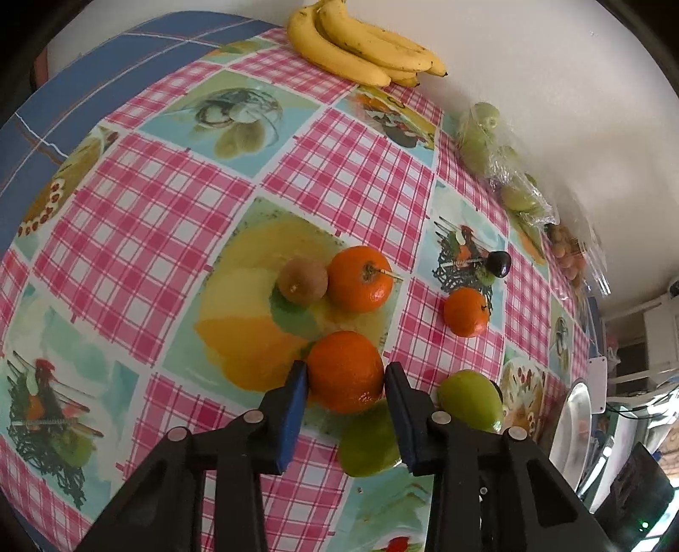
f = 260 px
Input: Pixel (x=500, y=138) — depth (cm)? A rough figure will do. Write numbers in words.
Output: twenty-nine centimetres
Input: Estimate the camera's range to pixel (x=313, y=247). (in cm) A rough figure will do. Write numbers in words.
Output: sixteen centimetres
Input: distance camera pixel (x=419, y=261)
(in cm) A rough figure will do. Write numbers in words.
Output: nineteen centimetres
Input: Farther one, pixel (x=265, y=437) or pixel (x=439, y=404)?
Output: pixel (x=439, y=404)
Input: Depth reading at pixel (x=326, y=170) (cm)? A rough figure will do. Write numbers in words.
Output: eighteen centimetres
